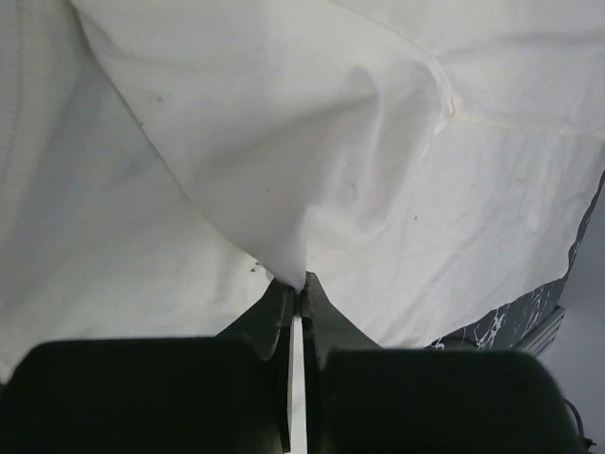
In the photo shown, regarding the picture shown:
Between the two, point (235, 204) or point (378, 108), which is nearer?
point (235, 204)

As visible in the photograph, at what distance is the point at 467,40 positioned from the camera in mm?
233

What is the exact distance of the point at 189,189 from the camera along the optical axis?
0.156 metres

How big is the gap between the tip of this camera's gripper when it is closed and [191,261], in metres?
0.054

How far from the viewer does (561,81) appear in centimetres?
33.3

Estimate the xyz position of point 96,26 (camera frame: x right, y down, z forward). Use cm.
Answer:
(-6.6, -6.5, 11.6)

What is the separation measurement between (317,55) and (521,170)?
0.898 ft

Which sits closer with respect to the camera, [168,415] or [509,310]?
[168,415]

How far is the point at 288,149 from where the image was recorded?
0.582ft

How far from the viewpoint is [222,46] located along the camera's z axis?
14.3 cm

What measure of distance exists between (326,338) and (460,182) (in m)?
0.249

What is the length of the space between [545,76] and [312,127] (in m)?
0.255

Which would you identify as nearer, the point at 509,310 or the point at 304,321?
the point at 304,321

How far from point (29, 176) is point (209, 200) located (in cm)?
6.4

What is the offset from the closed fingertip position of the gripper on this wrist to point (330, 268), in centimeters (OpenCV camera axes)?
(1.8, 0.4, 8.2)

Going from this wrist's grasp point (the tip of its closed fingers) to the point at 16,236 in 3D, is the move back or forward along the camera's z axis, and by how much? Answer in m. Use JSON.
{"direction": "back", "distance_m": 0.023}

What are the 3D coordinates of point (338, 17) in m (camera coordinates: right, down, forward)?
(0.016, -0.099, 0.170)

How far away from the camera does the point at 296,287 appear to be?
4.71 inches

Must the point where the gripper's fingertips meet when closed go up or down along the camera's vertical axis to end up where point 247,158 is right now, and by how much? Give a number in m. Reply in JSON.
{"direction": "up", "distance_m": 0.052}

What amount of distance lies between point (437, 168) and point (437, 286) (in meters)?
0.118

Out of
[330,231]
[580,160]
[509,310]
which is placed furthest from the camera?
[509,310]

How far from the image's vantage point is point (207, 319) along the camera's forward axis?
186mm

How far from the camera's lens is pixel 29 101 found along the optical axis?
0.378ft

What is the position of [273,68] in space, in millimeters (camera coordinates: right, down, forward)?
(-13, -69, 157)

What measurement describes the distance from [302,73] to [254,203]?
2.47 inches

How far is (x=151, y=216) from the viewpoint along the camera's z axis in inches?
5.93

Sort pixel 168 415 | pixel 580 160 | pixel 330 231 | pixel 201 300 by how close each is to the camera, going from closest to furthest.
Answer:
pixel 168 415 → pixel 201 300 → pixel 330 231 → pixel 580 160
